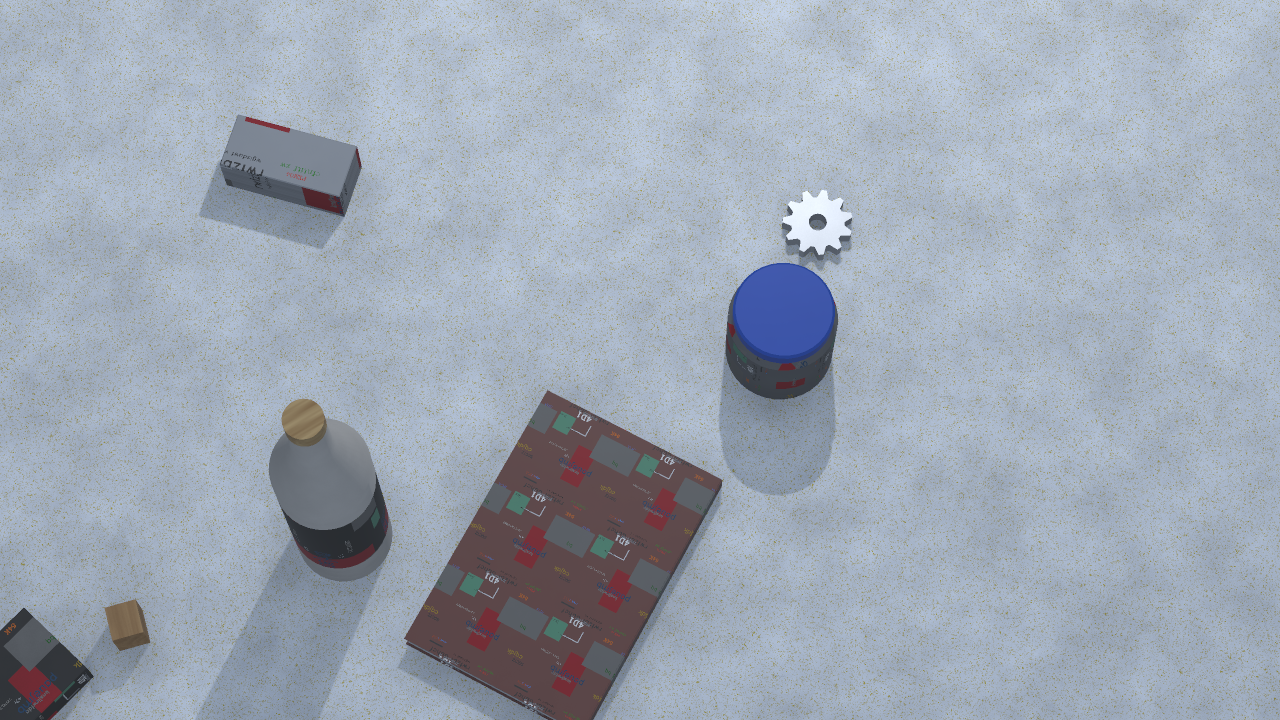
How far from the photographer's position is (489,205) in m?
2.41

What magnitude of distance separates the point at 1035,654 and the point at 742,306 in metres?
0.36

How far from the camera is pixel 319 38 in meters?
2.46

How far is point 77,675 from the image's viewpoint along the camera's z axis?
2251 mm

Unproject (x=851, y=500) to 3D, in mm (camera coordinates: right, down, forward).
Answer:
(169, 112, 2328)

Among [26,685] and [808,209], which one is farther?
[808,209]

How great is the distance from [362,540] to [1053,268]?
616 mm

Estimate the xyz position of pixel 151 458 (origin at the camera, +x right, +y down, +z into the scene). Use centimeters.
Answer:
(-39.3, 7.9, 234.1)

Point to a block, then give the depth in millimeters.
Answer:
[127, 625], 2260 millimeters

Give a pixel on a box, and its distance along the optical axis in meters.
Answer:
[291,165], 2.375 meters

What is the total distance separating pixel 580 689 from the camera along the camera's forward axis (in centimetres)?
225.9

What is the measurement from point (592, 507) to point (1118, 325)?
45.8cm

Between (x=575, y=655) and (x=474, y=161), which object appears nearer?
(x=575, y=655)

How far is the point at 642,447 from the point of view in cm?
232.3

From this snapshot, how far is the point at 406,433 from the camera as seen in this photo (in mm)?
2347

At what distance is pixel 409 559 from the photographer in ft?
7.59

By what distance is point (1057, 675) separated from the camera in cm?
228.1

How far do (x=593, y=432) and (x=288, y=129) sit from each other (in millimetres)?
357
